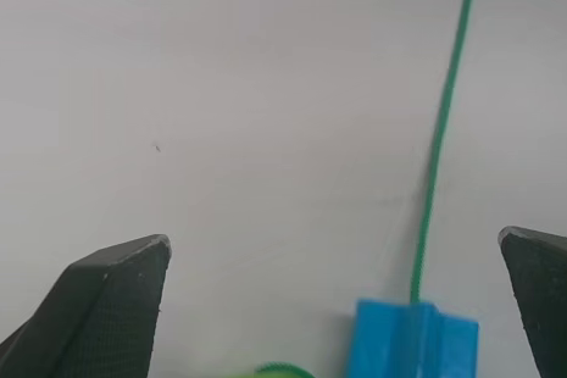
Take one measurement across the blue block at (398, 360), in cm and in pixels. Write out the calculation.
Real span: about 2.9 cm
Endpoints: (351, 353), (474, 373)
Apparent span = sqrt((474 - 351)^2 + (373 - 353)^2) = 125 px
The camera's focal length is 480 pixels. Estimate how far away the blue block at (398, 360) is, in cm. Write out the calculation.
Distance from the camera = focal length * real span / apparent span = 480 * 2.9 / 125 = 11.1 cm
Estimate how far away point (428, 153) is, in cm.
17.2
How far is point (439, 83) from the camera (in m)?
0.191
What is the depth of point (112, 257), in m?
0.081
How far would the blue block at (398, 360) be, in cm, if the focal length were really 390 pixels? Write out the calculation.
Distance from the camera = focal length * real span / apparent span = 390 * 2.9 / 125 = 9.0 cm
